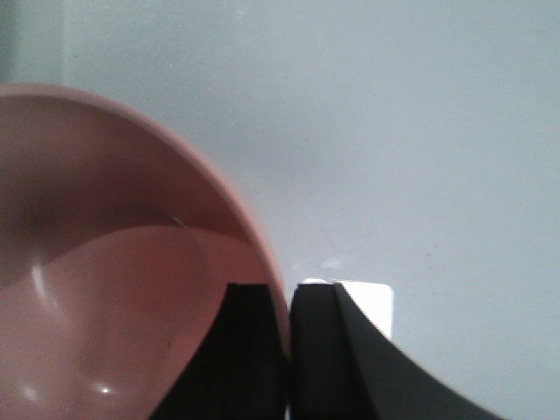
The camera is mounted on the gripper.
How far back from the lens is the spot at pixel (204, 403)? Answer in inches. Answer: 2.7in
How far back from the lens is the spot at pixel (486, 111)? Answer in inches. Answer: 11.1in
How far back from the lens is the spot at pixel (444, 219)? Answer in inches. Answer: 11.1in
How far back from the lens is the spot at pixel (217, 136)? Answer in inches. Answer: 11.0in
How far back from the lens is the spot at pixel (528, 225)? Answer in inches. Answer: 11.2in
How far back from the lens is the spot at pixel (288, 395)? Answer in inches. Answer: 3.0in
